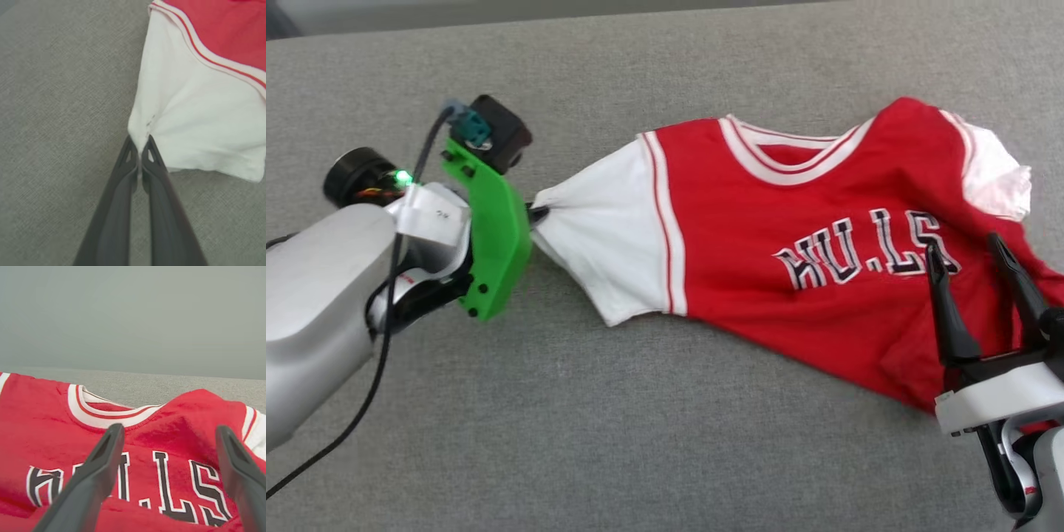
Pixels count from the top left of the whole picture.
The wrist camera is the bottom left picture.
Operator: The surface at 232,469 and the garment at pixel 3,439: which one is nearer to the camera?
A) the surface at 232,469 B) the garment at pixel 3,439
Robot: A)
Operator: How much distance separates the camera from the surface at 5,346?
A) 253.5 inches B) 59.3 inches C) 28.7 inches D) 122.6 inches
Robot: C)
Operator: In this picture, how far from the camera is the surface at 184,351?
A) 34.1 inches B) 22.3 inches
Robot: B)
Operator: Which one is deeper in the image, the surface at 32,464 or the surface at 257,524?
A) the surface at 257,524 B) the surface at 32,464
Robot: B)
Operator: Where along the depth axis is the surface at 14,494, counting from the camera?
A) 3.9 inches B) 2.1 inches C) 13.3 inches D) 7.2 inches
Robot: D)
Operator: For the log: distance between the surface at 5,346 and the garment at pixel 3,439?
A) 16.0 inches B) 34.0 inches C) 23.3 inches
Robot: C)
